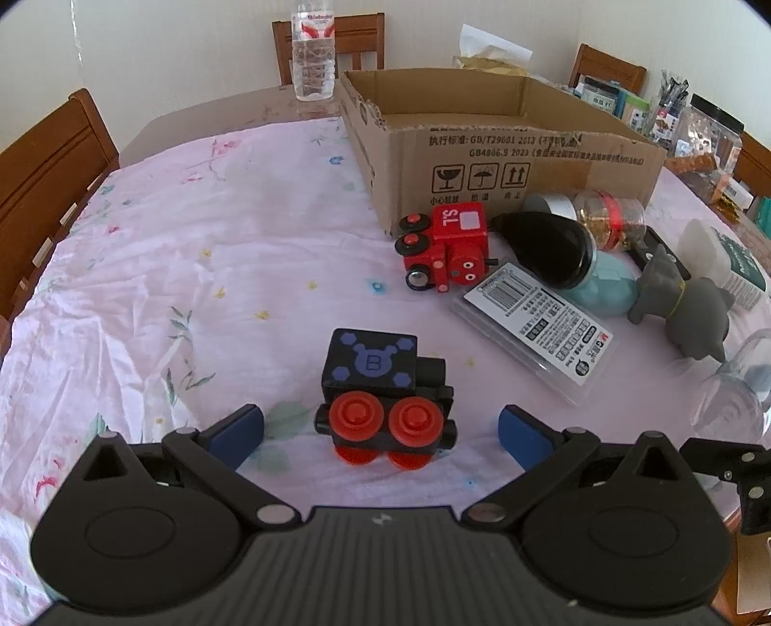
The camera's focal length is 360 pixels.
Prompt: Can you confirm whether the red toy train near column 443, row 248 is narrower than 5.9 cm? (yes/no)
Response: Yes.

Prompt: For the red toy train near column 443, row 248 to end up at the grey toy animal, does it shift right or left?
Response: Right.

Prompt: How do I get the cardboard box near column 434, row 137 to the location of the red toy train near column 443, row 248? Answer in camera directions: left/right, up/down, forward/back.
Response: Right: 0.2 cm; down: 6.3 cm; forward: 0.2 cm.

Prompt: To get the labelled plastic case near column 558, row 340 over to the black toy train near column 386, row 396, would it have to go right or left in the image?
Response: Left.

Prompt: From what you can see, is the black toy train near column 386, row 396 too wide to fit between fingers opened to 9 cm? (yes/no)
Response: No.

Prompt: In the wrist camera image, which vertical direction is the grey toy animal from the cardboard box near column 434, row 137? Reply with down or up.
Response: Down.

